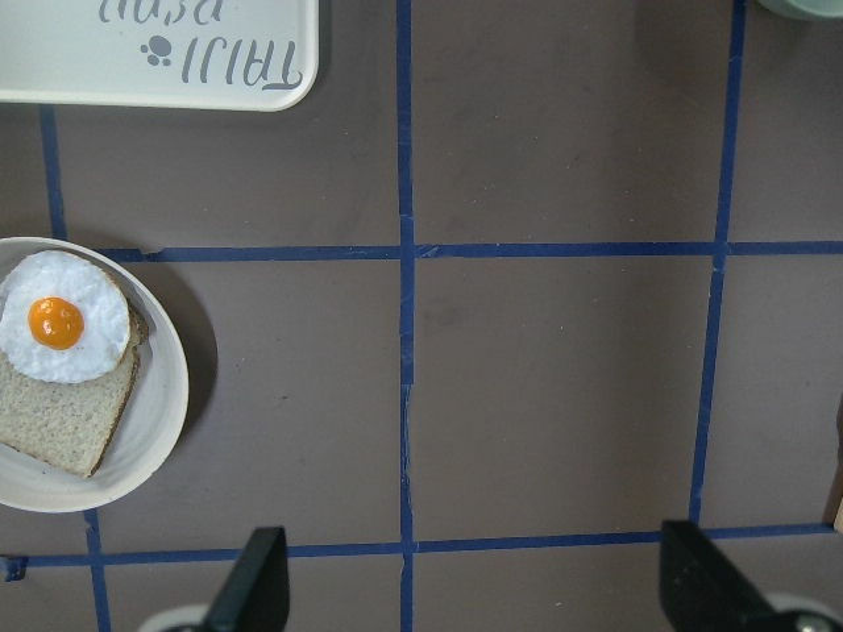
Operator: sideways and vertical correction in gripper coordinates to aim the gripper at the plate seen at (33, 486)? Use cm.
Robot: Left 30.3 centimetres; down 10.1 centimetres.
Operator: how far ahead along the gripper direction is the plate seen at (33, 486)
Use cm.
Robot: 28.2 centimetres.
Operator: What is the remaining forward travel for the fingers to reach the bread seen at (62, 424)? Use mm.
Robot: 274 millimetres.
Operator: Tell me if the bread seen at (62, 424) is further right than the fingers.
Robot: No.
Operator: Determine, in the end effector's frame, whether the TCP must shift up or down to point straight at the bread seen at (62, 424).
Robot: Down.
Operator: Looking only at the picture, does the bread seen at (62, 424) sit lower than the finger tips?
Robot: No.
